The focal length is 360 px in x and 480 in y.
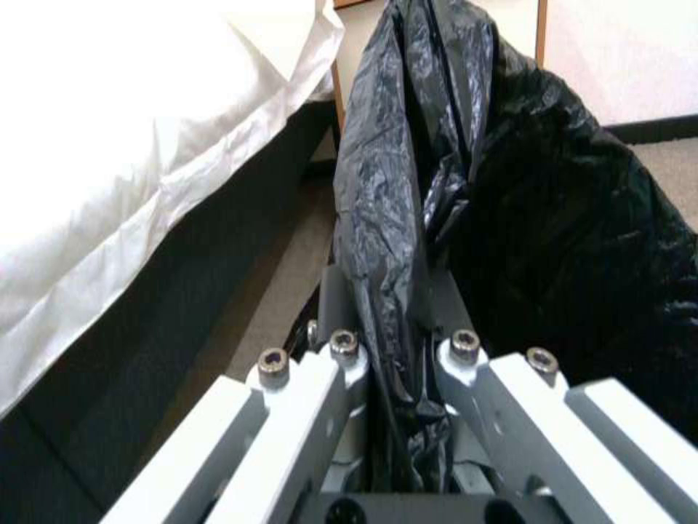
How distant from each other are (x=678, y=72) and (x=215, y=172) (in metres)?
1.137

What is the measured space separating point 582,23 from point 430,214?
1067 millimetres

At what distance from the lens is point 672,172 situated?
864mm

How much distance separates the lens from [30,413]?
0.286 m

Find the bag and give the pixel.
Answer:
(382, 239)

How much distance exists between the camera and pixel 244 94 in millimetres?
447

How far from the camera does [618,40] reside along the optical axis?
2.938 feet

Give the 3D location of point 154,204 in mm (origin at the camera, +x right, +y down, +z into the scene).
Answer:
(-187, -40, 343)

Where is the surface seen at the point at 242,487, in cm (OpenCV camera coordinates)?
(-1.8, 3.0, 6.2)

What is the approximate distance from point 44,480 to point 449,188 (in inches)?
14.75

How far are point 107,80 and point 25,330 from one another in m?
0.166

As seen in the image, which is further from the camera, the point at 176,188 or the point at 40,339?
the point at 176,188

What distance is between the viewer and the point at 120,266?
305mm

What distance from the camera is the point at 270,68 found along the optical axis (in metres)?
0.477

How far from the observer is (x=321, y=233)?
0.978m

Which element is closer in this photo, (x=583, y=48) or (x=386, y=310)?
(x=386, y=310)

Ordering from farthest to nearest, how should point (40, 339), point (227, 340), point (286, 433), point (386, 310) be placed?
point (227, 340) > point (40, 339) > point (386, 310) > point (286, 433)

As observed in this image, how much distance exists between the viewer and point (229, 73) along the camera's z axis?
0.423 metres
